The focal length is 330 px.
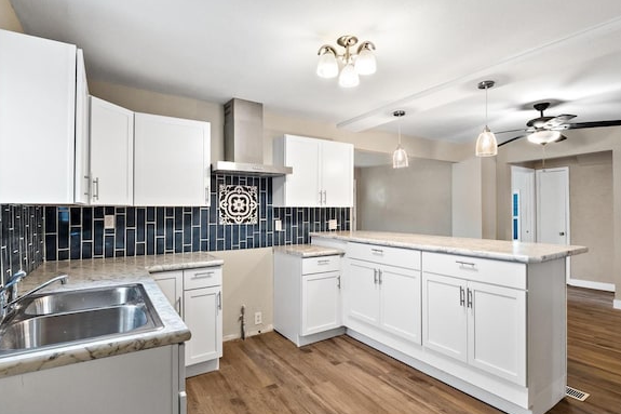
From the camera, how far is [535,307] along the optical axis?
1.99 m

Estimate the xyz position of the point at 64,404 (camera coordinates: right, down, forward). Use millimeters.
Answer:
(-764, 614, 1038)

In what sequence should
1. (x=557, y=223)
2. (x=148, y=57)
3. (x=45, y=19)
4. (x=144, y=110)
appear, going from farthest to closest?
(x=557, y=223), (x=144, y=110), (x=148, y=57), (x=45, y=19)

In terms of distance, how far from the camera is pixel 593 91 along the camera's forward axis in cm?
306

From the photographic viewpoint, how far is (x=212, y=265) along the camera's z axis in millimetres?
2635

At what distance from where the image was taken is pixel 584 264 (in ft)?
17.6

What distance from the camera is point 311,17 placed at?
1.87 metres

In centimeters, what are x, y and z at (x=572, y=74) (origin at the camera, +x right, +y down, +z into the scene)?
(214, -108, 265)

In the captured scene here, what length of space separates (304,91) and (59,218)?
7.40ft

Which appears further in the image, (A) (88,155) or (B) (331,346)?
(B) (331,346)

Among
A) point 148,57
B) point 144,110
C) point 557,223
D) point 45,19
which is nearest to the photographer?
point 45,19

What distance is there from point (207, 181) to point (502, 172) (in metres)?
4.93

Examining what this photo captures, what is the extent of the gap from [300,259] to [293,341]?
2.69 ft

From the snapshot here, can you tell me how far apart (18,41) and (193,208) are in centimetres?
190

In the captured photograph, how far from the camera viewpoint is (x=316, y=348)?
122 inches

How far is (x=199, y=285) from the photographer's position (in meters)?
2.59

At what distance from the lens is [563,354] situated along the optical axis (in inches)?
87.1

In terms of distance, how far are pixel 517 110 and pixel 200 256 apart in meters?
3.70

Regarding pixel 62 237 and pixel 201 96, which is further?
pixel 201 96

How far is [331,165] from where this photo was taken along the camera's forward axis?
3.72 metres

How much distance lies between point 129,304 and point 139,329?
461 mm

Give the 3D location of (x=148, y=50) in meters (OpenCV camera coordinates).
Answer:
(-1.10, -1.06, 2.27)

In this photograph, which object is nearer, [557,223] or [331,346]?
[331,346]
